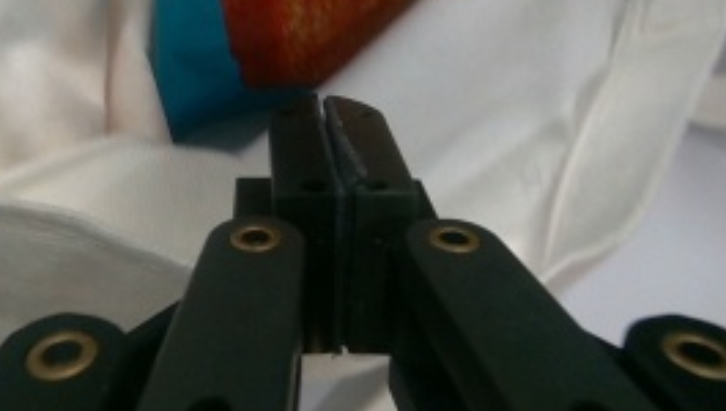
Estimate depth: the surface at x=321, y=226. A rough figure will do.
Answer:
0.09 m.
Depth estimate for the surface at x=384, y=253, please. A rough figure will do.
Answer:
0.09 m.
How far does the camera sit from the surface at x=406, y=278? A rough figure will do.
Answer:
0.08 m.
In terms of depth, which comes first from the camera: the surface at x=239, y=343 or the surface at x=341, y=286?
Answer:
The surface at x=239, y=343.
